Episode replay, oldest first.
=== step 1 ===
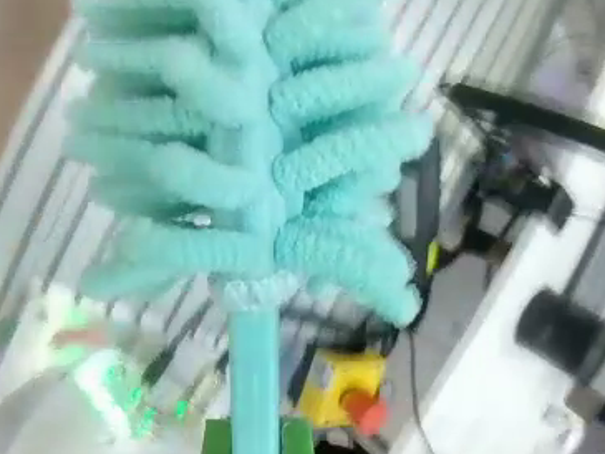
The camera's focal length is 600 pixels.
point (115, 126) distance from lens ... 10.2 centimetres
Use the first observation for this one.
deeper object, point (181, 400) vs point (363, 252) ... point (181, 400)
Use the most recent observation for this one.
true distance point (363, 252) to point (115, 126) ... 4.9 centimetres
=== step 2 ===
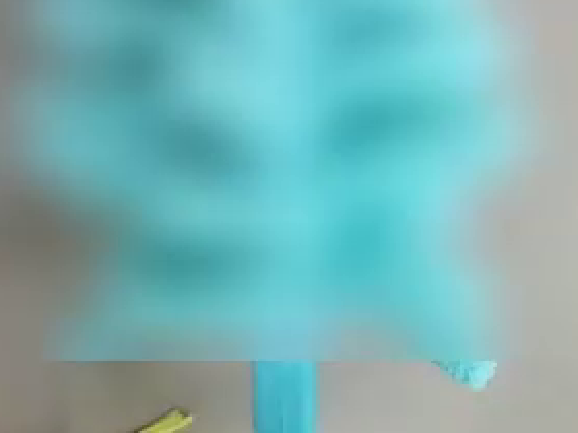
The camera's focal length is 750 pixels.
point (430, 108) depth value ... 10.0 centimetres
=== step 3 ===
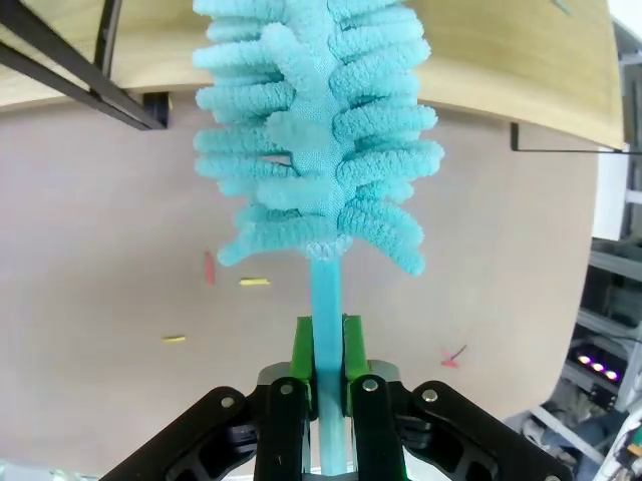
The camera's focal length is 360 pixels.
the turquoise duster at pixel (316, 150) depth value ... 9.1 centimetres
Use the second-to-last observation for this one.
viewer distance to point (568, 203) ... 24.4 centimetres
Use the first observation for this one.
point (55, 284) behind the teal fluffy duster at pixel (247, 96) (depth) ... 33.4 centimetres
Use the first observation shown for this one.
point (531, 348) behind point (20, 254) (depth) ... 26.6 centimetres
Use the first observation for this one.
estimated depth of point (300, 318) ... 59.1 centimetres
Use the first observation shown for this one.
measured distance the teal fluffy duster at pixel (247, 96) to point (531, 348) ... 66.5 centimetres
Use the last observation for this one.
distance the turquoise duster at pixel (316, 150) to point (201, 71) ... 10.4 centimetres
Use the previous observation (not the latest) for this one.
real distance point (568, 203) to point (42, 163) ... 16.8 centimetres
